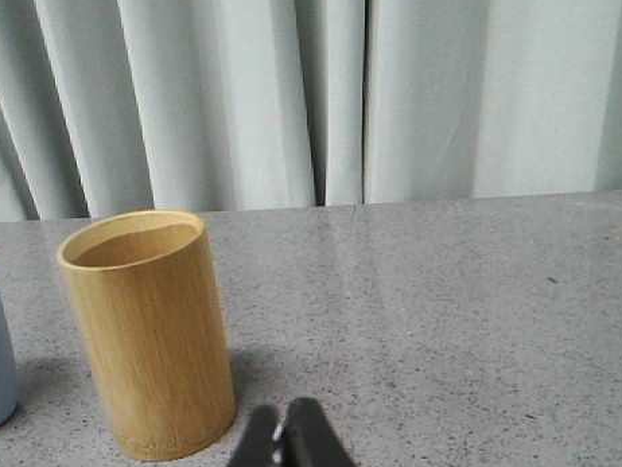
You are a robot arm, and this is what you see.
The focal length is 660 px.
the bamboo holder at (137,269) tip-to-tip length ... 14.7 cm
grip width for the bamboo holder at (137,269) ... 7.7 cm
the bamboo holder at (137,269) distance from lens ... 33.4 cm
